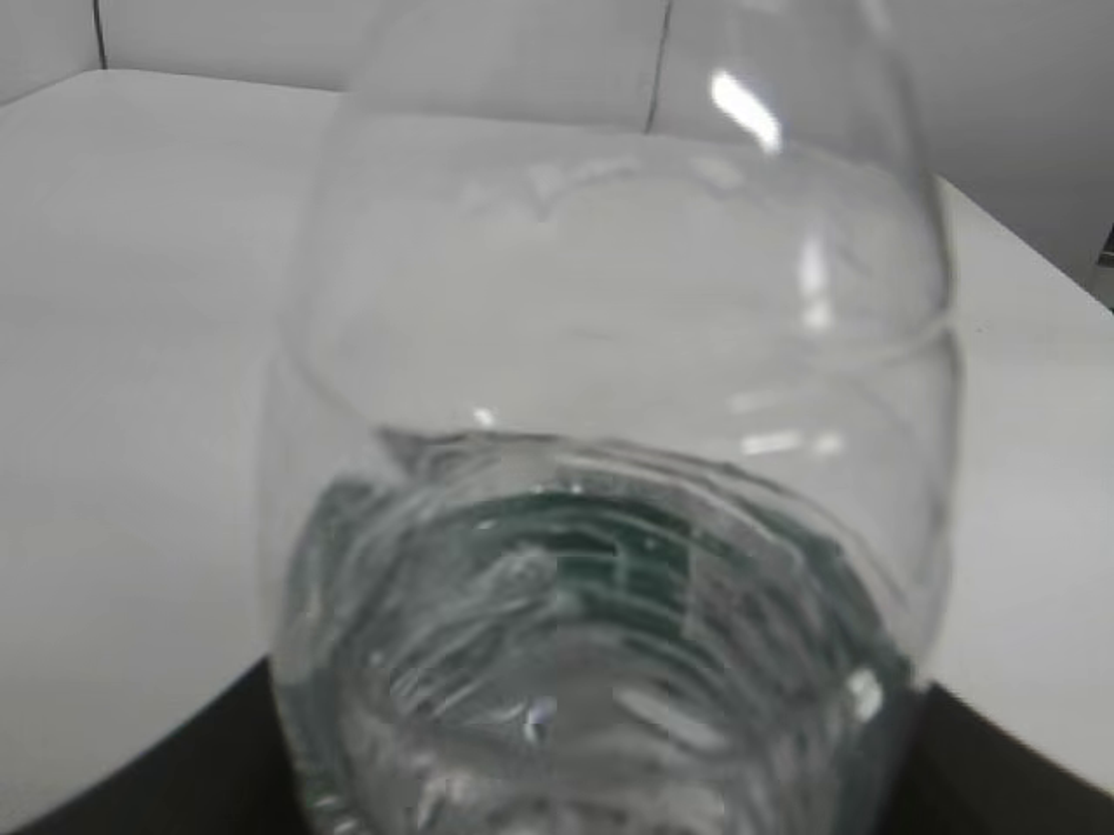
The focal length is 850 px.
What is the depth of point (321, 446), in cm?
27.1
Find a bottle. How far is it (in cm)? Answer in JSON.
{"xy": [484, 366], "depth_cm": 32.9}
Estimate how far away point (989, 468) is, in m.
0.292
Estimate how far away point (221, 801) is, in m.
0.070
